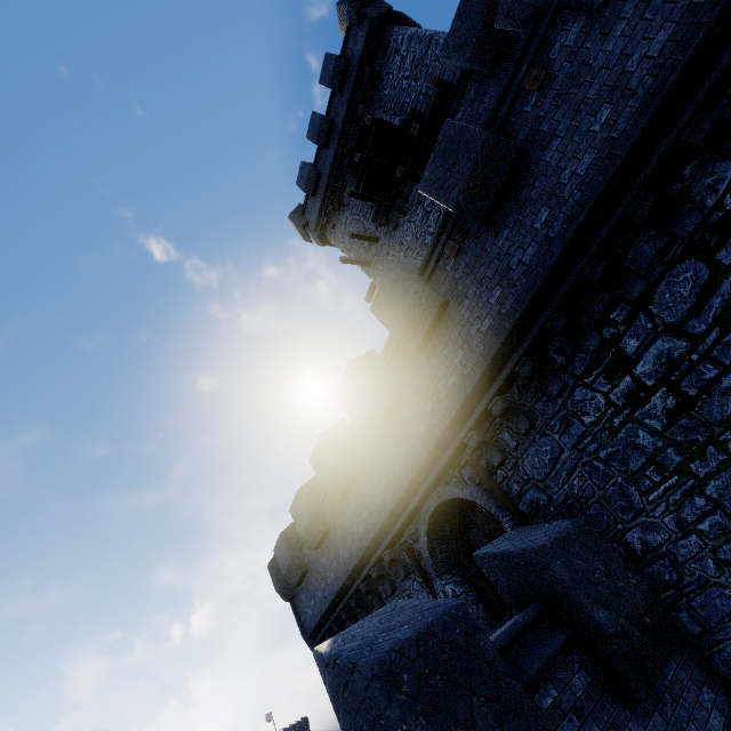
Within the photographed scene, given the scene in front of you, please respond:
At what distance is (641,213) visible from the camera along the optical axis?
17.2ft

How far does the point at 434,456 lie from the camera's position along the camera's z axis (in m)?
8.62

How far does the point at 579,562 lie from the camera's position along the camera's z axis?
5.15 metres

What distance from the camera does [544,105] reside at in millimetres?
6098

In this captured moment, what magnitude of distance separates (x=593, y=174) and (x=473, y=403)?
14.6 feet

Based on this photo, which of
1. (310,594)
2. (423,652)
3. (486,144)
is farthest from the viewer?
(310,594)

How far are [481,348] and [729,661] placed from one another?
5.68 m

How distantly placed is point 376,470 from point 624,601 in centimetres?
635

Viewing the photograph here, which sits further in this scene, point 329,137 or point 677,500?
point 329,137

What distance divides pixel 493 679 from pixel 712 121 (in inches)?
274

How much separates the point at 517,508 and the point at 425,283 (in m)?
5.11

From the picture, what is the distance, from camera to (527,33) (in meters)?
6.27

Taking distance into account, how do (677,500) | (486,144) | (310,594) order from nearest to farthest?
(677,500)
(486,144)
(310,594)

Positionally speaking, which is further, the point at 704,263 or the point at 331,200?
the point at 331,200

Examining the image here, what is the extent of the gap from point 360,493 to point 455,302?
257 inches

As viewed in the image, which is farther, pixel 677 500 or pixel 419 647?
pixel 677 500

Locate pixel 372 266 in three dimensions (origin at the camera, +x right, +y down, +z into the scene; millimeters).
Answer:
(364, -4849, 17938)

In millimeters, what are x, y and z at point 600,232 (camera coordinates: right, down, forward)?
(3615, -2049, 5629)

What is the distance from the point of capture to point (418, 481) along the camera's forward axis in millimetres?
9125

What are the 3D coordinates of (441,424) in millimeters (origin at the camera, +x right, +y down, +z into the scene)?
(1732, 1342, 8336)

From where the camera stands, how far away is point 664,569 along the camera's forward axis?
18.3ft

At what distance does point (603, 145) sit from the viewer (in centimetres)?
545

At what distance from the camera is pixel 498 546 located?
593 cm
